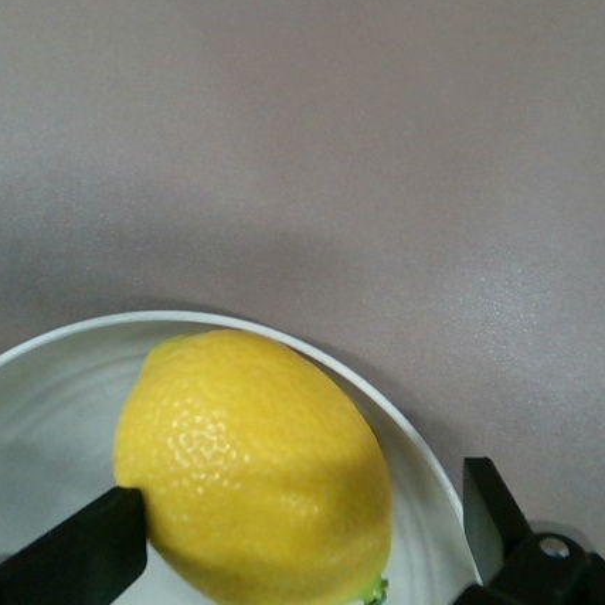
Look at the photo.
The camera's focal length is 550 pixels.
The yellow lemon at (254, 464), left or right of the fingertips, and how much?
0.4 inches left
